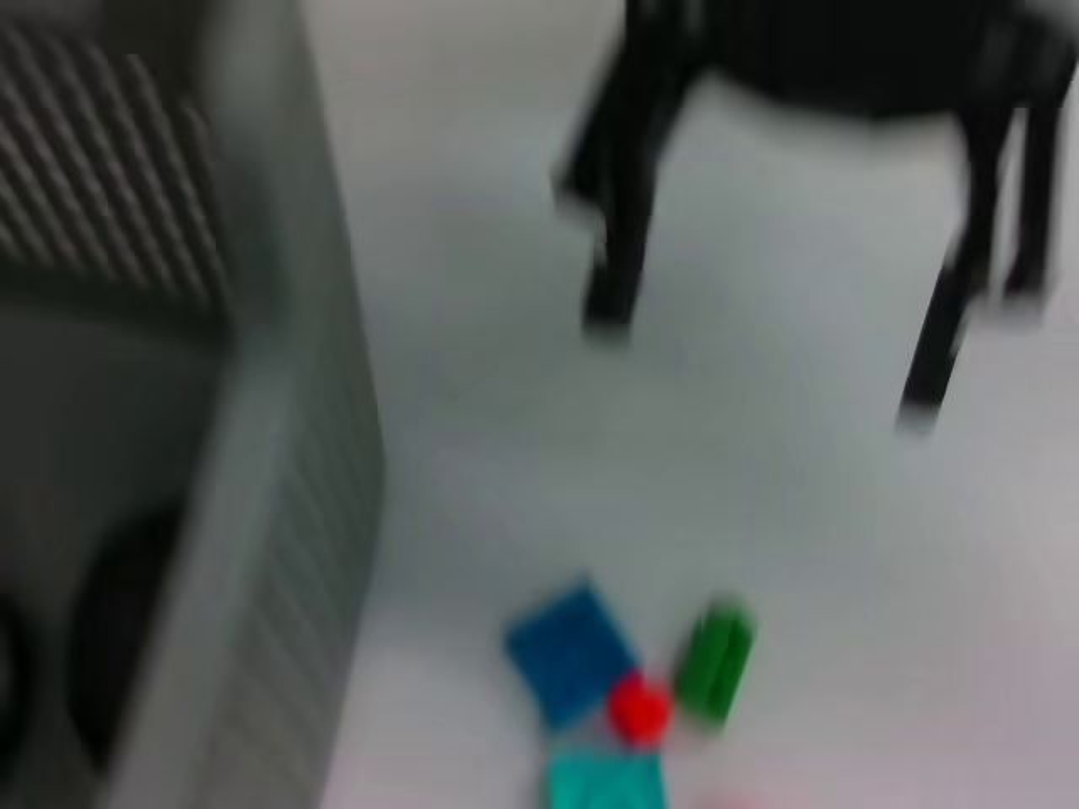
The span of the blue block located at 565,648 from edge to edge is 0.032 metres.
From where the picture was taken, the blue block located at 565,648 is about 0.308 metres away.
